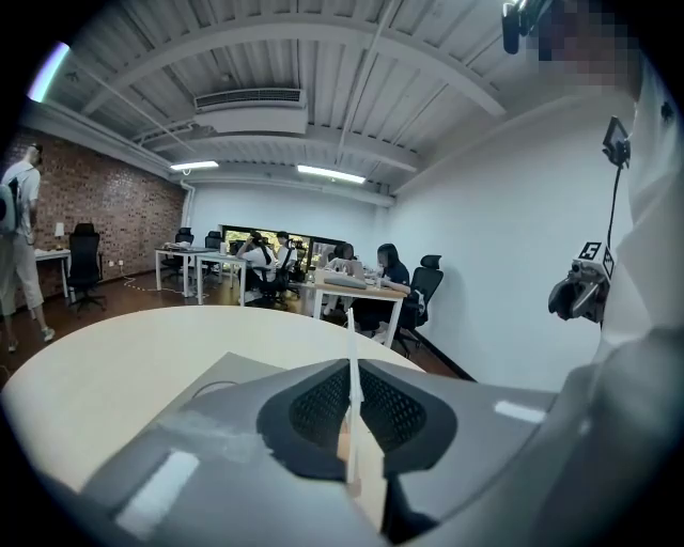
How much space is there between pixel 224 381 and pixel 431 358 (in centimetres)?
200.6

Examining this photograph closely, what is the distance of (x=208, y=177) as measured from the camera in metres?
2.506

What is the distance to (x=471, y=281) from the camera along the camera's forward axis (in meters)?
1.348

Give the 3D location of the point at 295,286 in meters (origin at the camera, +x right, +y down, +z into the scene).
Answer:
(-1.124, 0.218, 3.458)

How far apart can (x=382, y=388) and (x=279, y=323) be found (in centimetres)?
48.6

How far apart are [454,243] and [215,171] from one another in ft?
14.739

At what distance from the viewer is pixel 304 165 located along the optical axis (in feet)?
7.023

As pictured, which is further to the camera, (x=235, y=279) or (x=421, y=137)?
(x=235, y=279)

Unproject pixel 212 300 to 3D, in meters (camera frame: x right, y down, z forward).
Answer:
(-2.051, 0.363, 2.039)

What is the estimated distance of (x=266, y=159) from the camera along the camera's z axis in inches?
109.36

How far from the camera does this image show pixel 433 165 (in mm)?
1798

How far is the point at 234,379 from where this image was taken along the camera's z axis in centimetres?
17.3

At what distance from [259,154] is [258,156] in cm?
10.5

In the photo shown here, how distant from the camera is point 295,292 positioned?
10.748ft

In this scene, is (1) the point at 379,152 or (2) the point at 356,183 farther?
(2) the point at 356,183

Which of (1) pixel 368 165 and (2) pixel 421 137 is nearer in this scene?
(2) pixel 421 137

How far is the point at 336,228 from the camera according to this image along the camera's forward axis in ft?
12.209

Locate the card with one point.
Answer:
[352, 363]
